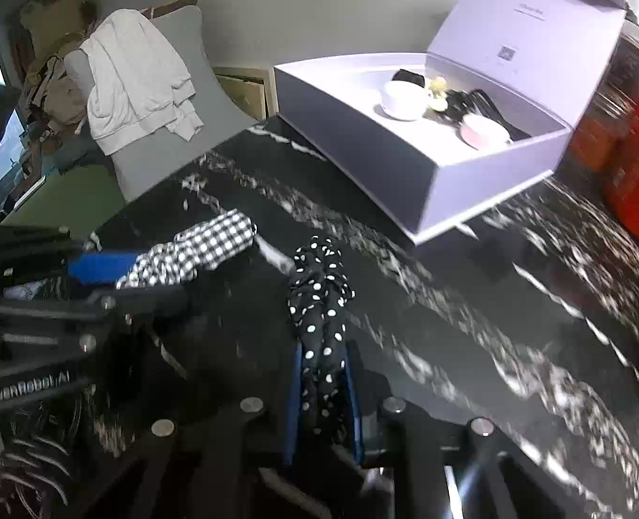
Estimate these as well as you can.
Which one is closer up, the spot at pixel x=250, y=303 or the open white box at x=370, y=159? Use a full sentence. Looking at the spot at pixel x=250, y=303 and the open white box at x=370, y=159, what sits nearer the lens is the spot at pixel x=250, y=303.
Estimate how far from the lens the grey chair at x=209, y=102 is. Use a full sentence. The depth of the grey chair at x=209, y=102 is 75.8cm.
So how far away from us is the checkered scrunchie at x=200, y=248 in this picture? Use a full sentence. As far as I can tell, the checkered scrunchie at x=200, y=248 is 14.7cm from the camera.
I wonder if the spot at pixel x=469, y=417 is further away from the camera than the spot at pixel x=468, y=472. Yes
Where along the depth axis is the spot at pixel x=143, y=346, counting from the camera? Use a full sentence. The depth at the spot at pixel x=143, y=346 is 13.9cm.
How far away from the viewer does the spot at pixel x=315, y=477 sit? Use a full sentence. From the lens, the spot at pixel x=315, y=477 is about 10.0cm away.
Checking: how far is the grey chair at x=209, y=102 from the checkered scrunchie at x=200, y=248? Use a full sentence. In the real scene, the grey chair at x=209, y=102 and the checkered scrunchie at x=200, y=248 are separated by 82.5cm, point to point.
